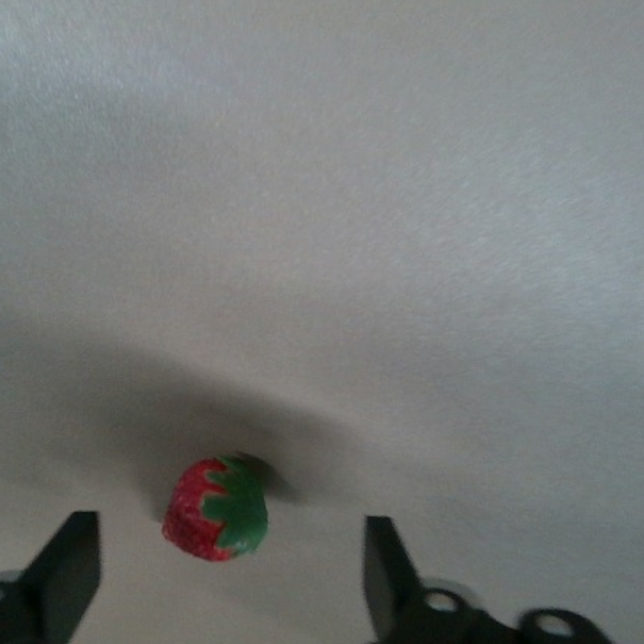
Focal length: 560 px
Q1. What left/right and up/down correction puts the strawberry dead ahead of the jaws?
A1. Left: 0.4 cm / up: 1.4 cm.

